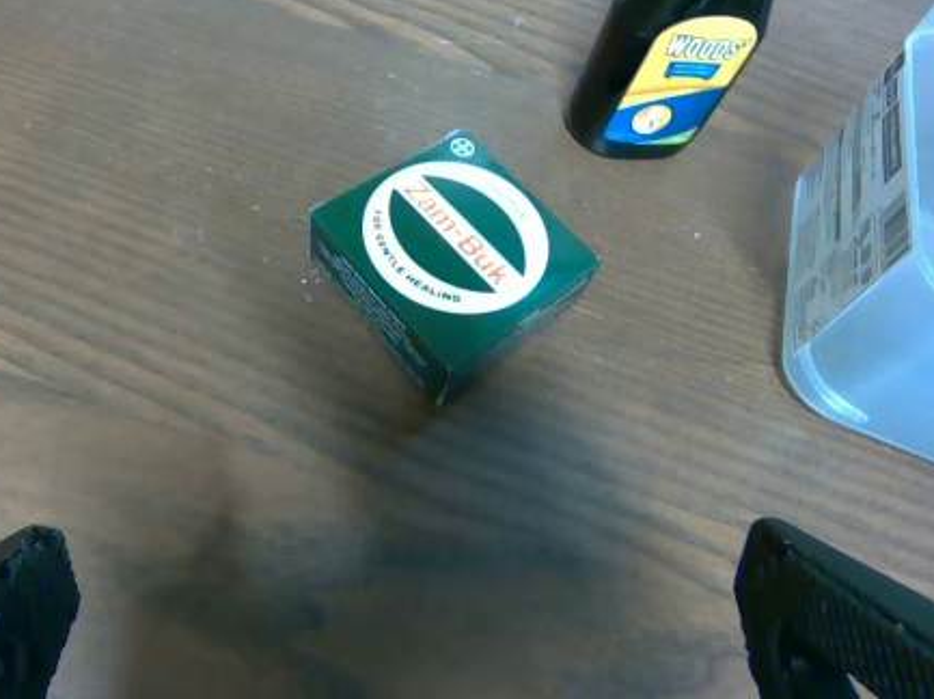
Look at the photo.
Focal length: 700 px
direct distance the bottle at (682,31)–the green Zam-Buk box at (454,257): 10.6 centimetres
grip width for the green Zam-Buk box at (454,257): 6.4 centimetres
